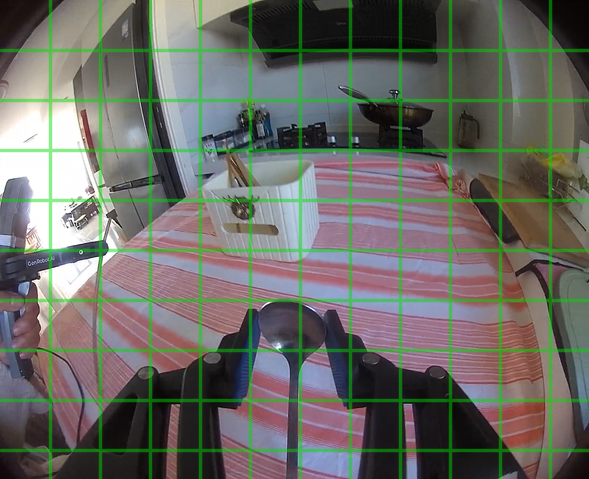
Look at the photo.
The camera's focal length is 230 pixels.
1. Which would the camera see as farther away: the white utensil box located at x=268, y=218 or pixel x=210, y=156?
pixel x=210, y=156
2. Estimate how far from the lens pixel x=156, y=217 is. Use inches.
44.0
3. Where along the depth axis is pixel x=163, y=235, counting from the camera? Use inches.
18.9
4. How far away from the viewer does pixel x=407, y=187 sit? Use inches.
20.4
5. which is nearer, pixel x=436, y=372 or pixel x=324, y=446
pixel x=436, y=372
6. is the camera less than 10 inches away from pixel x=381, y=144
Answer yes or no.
No
